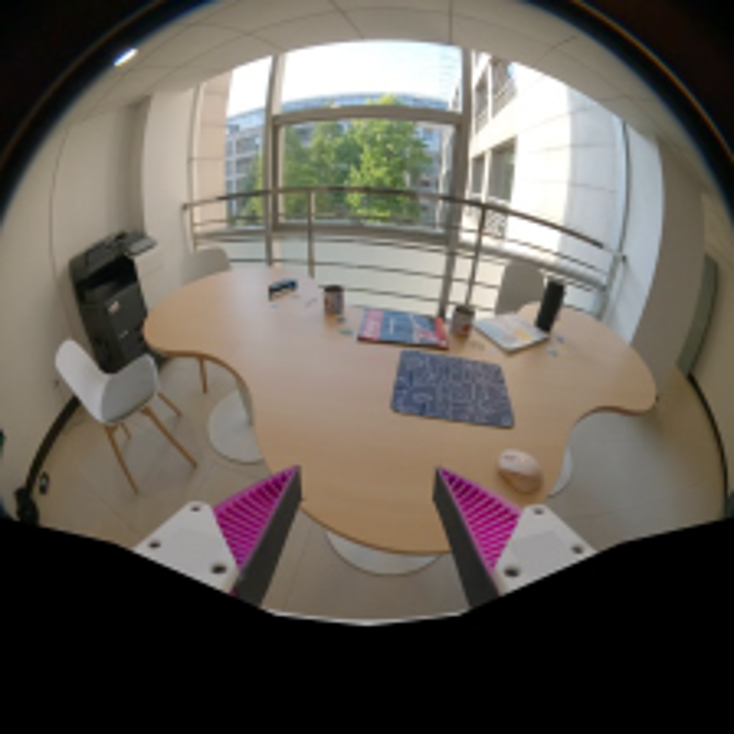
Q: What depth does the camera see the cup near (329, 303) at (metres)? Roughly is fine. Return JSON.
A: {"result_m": 0.97}
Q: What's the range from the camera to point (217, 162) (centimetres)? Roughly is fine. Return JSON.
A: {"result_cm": 195}
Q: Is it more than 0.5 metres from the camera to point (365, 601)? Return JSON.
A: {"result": true}
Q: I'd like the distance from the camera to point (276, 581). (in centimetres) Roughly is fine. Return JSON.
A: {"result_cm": 87}
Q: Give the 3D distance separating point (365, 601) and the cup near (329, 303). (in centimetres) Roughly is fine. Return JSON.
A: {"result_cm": 116}
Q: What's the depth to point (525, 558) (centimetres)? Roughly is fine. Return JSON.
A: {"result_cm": 6}
